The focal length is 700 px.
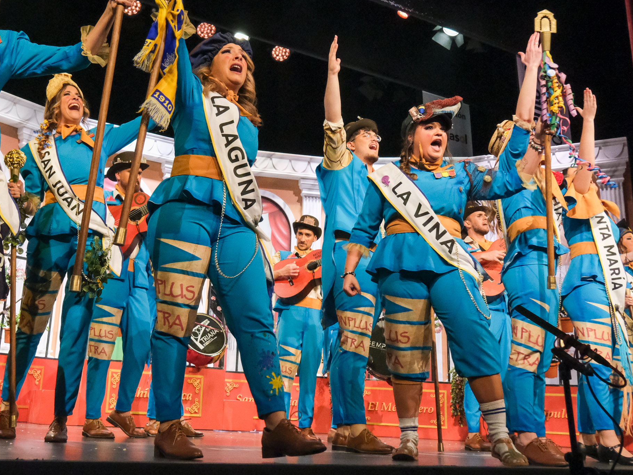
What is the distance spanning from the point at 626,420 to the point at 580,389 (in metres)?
0.66

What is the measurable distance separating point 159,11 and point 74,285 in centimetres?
119

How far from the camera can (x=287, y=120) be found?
1268cm

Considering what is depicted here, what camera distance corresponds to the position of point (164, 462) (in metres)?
2.04

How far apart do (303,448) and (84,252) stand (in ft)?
4.36

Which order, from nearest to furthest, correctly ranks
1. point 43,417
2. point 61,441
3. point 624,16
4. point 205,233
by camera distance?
point 205,233
point 61,441
point 43,417
point 624,16

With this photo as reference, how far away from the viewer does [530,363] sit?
4.13 metres

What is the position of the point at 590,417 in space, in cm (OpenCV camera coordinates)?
(170, 112, 451)

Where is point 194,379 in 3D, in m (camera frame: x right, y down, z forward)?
(-1.24, 1.44, 7.06)

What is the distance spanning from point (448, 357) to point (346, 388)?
6477mm

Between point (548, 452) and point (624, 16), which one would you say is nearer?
point (548, 452)

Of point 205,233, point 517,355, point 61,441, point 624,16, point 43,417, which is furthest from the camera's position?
point 624,16

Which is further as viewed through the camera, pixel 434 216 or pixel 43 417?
pixel 43 417

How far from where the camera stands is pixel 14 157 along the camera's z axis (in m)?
3.74

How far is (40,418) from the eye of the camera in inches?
236

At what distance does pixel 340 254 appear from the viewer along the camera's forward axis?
14.9ft

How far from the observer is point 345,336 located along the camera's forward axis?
14.2ft

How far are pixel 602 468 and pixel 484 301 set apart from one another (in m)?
1.07

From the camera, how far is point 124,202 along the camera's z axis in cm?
284

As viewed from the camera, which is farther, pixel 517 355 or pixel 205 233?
pixel 517 355

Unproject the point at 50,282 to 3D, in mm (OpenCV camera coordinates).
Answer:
(-1477, 250, 3785)

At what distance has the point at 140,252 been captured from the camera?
17.0 feet

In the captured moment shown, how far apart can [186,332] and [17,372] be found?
1.40 meters
